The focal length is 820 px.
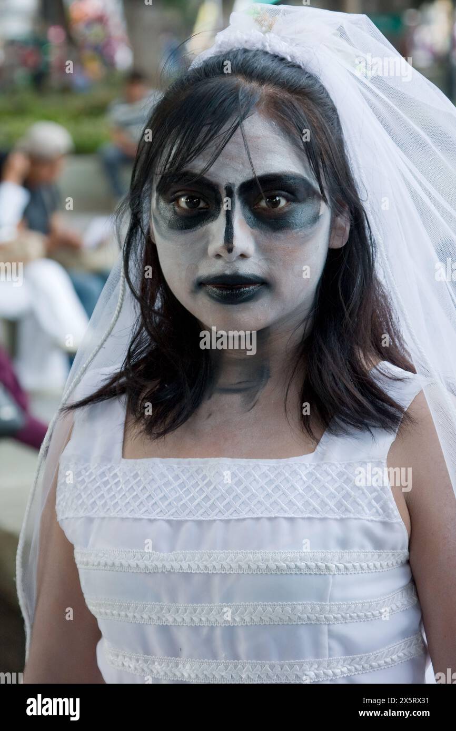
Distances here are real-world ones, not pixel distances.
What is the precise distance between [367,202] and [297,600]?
0.63m

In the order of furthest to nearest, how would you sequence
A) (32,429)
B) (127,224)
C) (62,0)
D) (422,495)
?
(62,0) > (32,429) > (127,224) > (422,495)

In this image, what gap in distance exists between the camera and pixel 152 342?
146 centimetres

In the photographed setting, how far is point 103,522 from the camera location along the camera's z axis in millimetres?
1279

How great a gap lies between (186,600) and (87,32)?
15326 millimetres

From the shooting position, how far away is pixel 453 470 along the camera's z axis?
1.20 metres

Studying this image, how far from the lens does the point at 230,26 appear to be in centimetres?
137

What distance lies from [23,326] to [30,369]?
0.26 meters

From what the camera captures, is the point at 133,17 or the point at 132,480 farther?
the point at 133,17

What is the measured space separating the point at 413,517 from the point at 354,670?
0.78ft

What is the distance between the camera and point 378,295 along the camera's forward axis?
136cm

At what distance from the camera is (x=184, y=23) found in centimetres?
1405

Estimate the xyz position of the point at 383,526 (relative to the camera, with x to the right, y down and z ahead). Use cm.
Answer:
(22, 23, 118)

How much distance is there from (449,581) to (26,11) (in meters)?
17.0

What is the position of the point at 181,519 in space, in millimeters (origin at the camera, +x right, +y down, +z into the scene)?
(-69, 232, 1230)

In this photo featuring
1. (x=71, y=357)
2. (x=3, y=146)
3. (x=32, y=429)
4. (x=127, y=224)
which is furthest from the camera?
(x=3, y=146)

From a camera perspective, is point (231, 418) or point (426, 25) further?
point (426, 25)

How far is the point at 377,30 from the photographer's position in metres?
1.39

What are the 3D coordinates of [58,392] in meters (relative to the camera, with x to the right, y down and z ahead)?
(-0.88, 0.14, 4.26)

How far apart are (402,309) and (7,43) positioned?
47.1ft

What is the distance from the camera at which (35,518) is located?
5.10 feet

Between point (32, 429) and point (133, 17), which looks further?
point (133, 17)

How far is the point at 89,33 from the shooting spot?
14.8m
